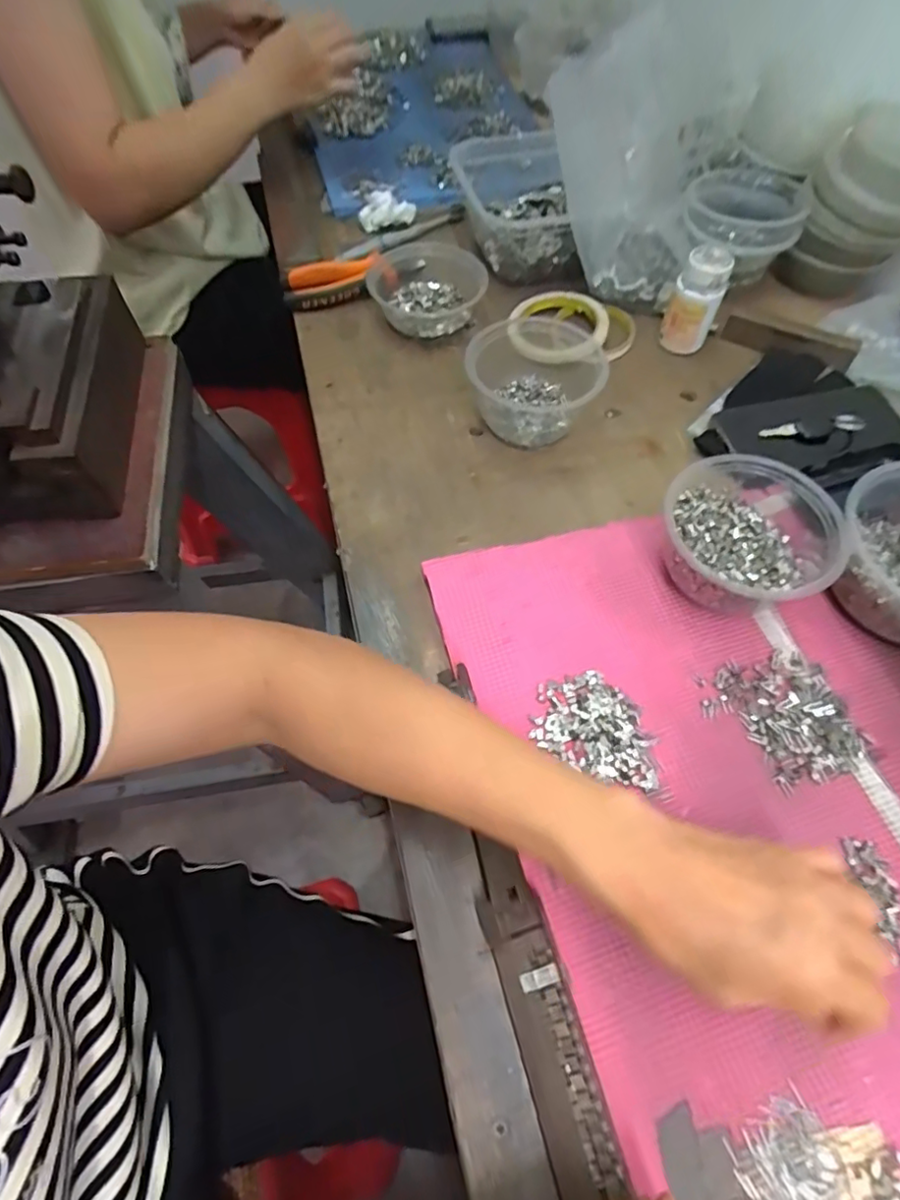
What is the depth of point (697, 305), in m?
0.516
